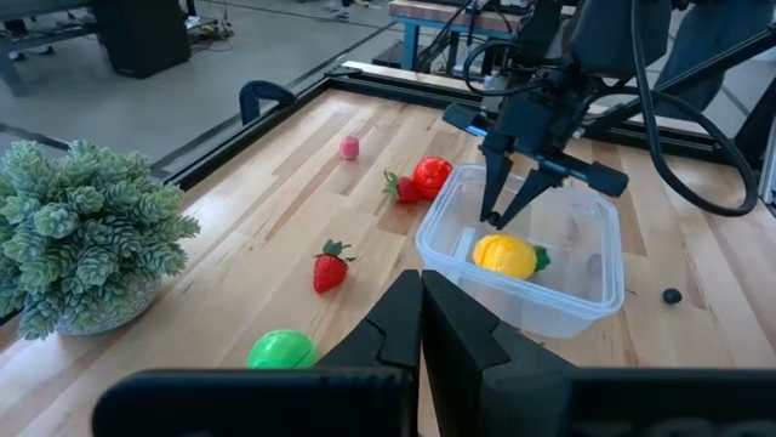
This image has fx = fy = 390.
Q: To end up at the bushy grey-green plant, does the yellow lemon have to move farther from the camera or closer to it?
A: closer
Q: In this photo, is the gripper on the left or the right side of the bushy grey-green plant?
A: right
Q: Which is farther from the robot gripper's fingertips: the red tomato @ (x=434, y=169), or the strawberry @ (x=330, y=272)?
A: the red tomato
Q: To get to the yellow lemon, does the red tomato @ (x=434, y=169) need to travel up or down in the frame?
A: down
Q: To bring the yellow lemon to the strawberry @ (x=330, y=272), should the robot move it toward the left or the right side of the image?
A: left
